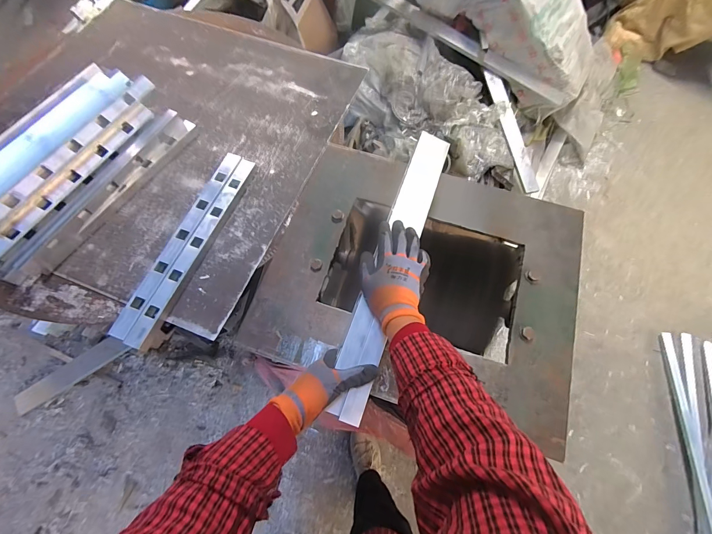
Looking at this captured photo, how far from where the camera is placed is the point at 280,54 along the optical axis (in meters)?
1.11

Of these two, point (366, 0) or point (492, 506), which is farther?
point (366, 0)

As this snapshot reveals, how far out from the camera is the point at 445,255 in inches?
24.50

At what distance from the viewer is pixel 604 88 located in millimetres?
1700

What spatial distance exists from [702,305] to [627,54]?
135.0 centimetres

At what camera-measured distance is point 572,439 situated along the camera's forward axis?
3.903 ft

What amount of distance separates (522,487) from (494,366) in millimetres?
374

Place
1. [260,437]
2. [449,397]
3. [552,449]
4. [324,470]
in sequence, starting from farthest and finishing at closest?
[324,470] > [552,449] > [260,437] > [449,397]

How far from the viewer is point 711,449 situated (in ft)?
3.72

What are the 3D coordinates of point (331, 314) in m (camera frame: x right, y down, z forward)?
(-0.046, 0.090, 0.629)

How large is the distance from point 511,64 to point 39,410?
7.673 ft

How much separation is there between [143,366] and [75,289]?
585mm

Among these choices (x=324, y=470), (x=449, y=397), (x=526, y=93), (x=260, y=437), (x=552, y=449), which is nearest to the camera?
(x=449, y=397)

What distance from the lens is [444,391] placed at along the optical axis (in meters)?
0.35

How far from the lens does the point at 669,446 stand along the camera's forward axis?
46.13 inches

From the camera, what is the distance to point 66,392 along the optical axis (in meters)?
1.22

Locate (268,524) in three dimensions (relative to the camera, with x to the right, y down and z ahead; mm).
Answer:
(-286, 842, 1085)

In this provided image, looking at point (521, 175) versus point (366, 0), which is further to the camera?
point (366, 0)

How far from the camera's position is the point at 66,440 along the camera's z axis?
3.837ft

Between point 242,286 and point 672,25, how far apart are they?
8.007 ft

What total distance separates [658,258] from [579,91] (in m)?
0.82

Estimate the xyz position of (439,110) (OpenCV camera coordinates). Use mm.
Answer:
(336, -630, 1333)

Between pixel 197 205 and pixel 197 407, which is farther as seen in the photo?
pixel 197 407
